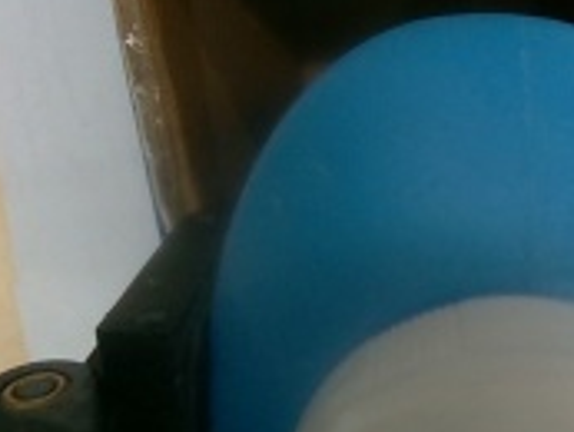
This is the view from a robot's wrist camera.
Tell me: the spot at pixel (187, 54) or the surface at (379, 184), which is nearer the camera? the surface at (379, 184)
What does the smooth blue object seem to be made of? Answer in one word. Plastic
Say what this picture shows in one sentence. It is a blurry close-up of a smooth, rounded blue object with a pale grey rounded area inside its curve, next to a dark gripper-like part.
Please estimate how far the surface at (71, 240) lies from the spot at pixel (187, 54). 20.7 cm
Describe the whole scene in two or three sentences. A large, rounded blue object with a pale grey rounded area at its lower part fills the right side of the view. At the lower left is a black part with a ring-shaped fitting, probably belonging to the gripper. Behind them are a pale surface on the left, a brown edge with a shiny strip, and a dark, shadowy area at the top.
